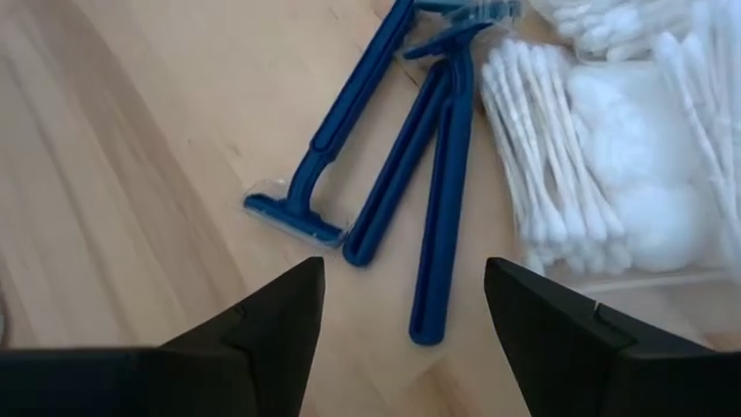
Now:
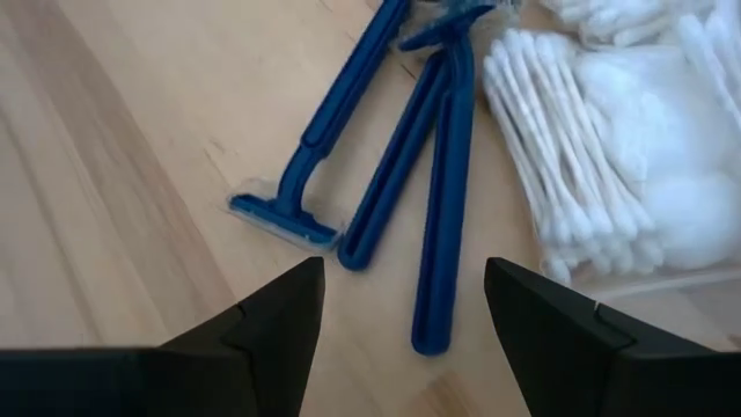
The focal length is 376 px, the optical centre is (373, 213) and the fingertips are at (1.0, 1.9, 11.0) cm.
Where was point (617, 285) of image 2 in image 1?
[590, 282]
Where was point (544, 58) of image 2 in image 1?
[537, 69]
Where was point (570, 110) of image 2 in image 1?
[557, 119]
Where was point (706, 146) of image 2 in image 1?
[675, 158]
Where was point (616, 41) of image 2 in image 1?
[609, 56]
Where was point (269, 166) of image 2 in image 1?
[280, 168]
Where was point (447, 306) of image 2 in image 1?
[443, 300]
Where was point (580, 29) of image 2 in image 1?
[574, 44]
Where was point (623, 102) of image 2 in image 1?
[605, 115]
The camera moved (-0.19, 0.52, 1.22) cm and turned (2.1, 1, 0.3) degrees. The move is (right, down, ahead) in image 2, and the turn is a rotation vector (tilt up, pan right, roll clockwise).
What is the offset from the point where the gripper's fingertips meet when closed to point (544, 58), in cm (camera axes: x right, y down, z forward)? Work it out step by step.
In image 1: (537, 69)
Lens distortion: small
Without the rotation = (537, 69) rotated by (-2.1, -1, -0.3) degrees = (526, 85)
Parallax in y = 85 − 58 = 27 px
Pixels from centre = 85 − 213 = -128 px
Depth = (focal length × move down − pixels from centre × move ahead) / parallax = (376 × 0.52 − (-128) × 1.22) / 27 = (195.52 − (-156.16)) / 27 = 351.68 / 27 = 13.0 cm
Right of the camera = (x − centre x) × depth / focal length = (544 − 373) × 13.0 / 376 = 5.9 cm
Down from the camera = (y − centre y) × depth / focal length = (58 − 213) × 13.0 / 376 = -5.4 cm
Offset = (right, down, depth) − fingertips = (5.9, -5.4, 13.0) − (1.0, 1.9, 11.0) = (4.9, -7.3, 2.0) cm
Between the fingers? no
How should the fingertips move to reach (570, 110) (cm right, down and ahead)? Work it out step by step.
In image 1: (557, 119)
Lens distortion: small
Without the rotation = (557, 119) rotated by (-2.1, -1, -0.3) degrees = (547, 133)
Parallax in x = 547 − 570 = -23 px
Pixels from centre = 547 − 373 = 174 px
Depth = (focal length × move right − pixels from centre × move ahead) / parallax = (376 × (-0.19) − 174 × 1.22) / (-23) = (-71.44 − 212.28) / (-23) = -283.72 / (-23) = 12.3 cm
Right of the camera = (x − centre x) × depth / focal length = (570 − 373) × 12.3 / 376 = 6.4 cm
Down from the camera = (y − centre y) × depth / focal length = (110 − 213) × 12.3 / 376 = -3.4 cm
Offset = (right, down, depth) − fingertips = (6.4, -3.4, 12.3) − (1.0, 1.9, 11.0) = (5.4, -5.3, 1.3) cm
Between the fingers? no
